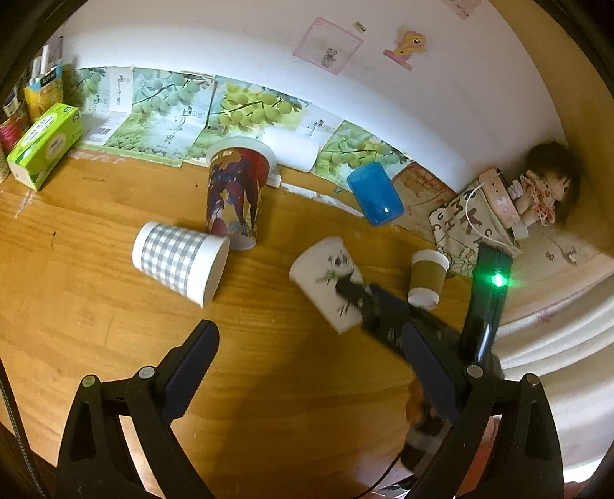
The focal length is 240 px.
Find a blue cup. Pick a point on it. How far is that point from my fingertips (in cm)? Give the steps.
Where the fingertips would meet: at (307, 318), depth ≈ 13.1 cm
Blue cup: at (373, 197), depth ≈ 38.1 cm
Ahead = object depth - fingertip depth = 38.1 - 13.1 = 25.0 cm
Right of the fingertips ≈ 11.2 cm
Down from the fingertips ≈ -13.6 cm
Straight-line distance = sqrt(ahead^2 + right^2 + down^2) = sqrt(25.0^2 + 11.2^2 + (-13.6)^2) = 30.6 cm
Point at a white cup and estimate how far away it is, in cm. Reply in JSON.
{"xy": [291, 148], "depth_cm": 32.9}
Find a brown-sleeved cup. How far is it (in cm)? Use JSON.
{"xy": [426, 278], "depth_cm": 34.3}
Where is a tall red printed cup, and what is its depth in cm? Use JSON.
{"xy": [235, 195], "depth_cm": 22.8}
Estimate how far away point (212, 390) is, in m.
0.20
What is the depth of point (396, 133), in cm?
34.4
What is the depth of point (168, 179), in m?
0.27
